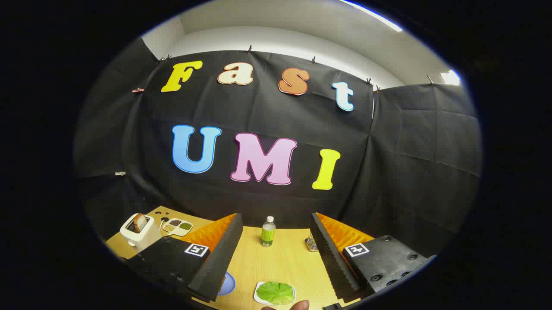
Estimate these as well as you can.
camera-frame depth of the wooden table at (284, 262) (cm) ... 47
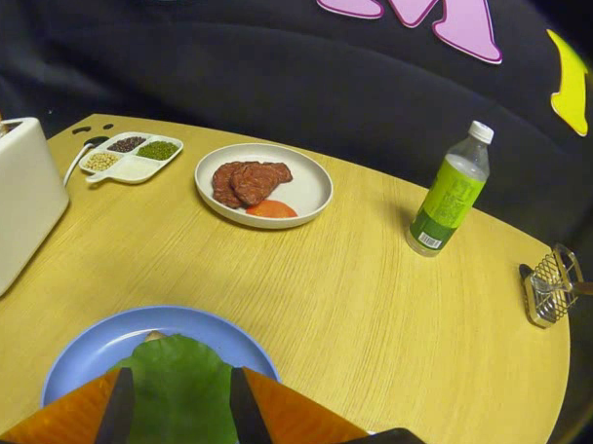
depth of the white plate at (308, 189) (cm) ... 49
